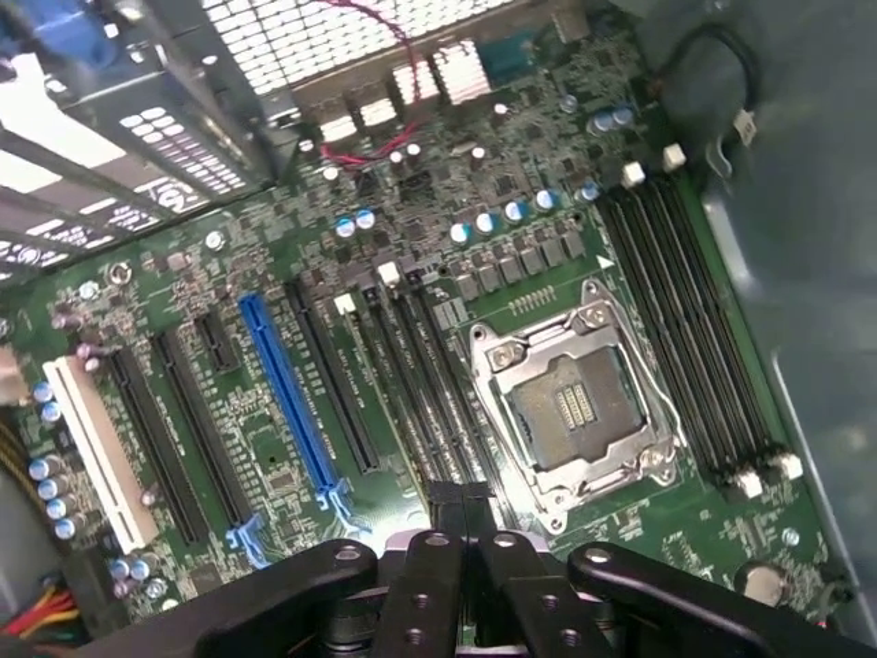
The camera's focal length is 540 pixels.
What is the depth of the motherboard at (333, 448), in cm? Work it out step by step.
True size ≈ 32.3 cm
Edge pixels: (70, 548), (733, 296)
Apparent size = √((733 − 70)² + (548 − 296)²) = 709 px
Distance = focal length × true size ÷ apparent size = 540 × 32.3 ÷ 709 = 24.6 cm
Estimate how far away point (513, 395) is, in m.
0.245
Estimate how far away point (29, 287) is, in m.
0.234
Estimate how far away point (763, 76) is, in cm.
19.1
